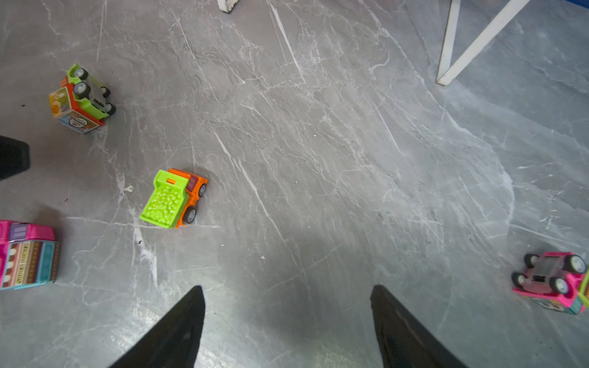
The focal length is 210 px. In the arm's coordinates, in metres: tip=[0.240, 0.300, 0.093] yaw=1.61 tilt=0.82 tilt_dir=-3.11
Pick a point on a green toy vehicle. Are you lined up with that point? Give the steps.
Green toy vehicle: at (90, 92)
Going straight down, the gripper lands at: (283, 279)
Gap right in the image ≈ -0.182 m
Gap up in the image ≈ 0.153 m
Image right, in the arm's axes = (cos(yaw), sin(yaw)) = (cos(1.61), sin(1.61)) = (-0.039, 0.999)
Image up, in the arm's axes = (-sin(yaw), cos(yaw)) = (-0.999, -0.039)
Move = gap right * image right + gap up * image up = -0.182 * (-0.039, 0.999) + 0.153 * (-0.999, -0.039) = (-0.146, -0.188) m
New position = tip + move = (0.240, 0.300) + (-0.146, -0.188) = (0.094, 0.112) m
Length of the move = sqrt((-0.146)^2 + (-0.188)^2) = 0.238 m
Lined up (within 0.02 m)? 0.238 >= 0.02, so no
